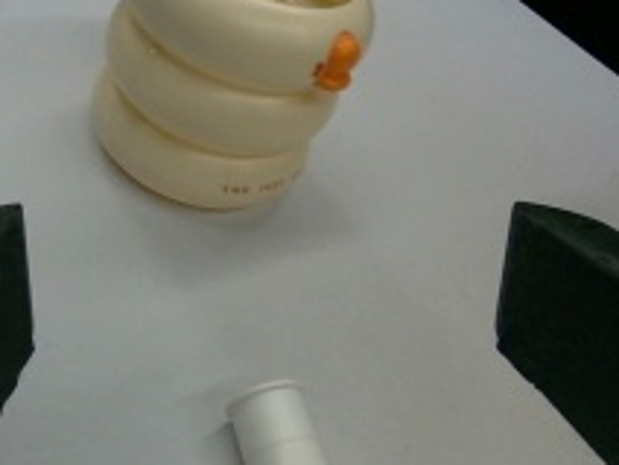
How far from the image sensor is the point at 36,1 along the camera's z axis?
0.337m

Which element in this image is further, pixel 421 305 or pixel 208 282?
pixel 421 305

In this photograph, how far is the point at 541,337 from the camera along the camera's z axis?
0.310 ft

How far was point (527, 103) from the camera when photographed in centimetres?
49.1

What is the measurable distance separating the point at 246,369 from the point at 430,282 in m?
0.115

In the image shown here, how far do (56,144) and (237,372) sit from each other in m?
0.132

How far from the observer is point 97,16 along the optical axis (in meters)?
0.351

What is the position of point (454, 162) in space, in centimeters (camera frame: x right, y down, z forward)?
(8.6, -4.3, 40.1)

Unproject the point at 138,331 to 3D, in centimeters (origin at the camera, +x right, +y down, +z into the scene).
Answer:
(-6.4, 3.7, 23.4)

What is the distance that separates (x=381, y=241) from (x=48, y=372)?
0.175m

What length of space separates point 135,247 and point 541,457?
18.4 cm

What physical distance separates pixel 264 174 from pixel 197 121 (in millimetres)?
44

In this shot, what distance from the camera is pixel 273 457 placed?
0.665 ft

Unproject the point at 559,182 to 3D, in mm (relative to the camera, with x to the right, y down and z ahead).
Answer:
(156, -32, 428)

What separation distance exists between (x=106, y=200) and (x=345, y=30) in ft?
0.405

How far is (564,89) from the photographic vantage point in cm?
53.5

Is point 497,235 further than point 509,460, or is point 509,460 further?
point 497,235

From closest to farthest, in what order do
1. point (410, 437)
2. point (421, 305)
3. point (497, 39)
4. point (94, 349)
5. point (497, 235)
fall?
point (94, 349) → point (410, 437) → point (421, 305) → point (497, 235) → point (497, 39)

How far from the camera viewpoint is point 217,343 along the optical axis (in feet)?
0.805

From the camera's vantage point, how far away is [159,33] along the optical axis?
23.1 centimetres

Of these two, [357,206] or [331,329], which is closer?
[331,329]

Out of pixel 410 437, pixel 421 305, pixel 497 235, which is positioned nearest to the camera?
pixel 410 437

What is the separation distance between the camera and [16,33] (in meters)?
0.313
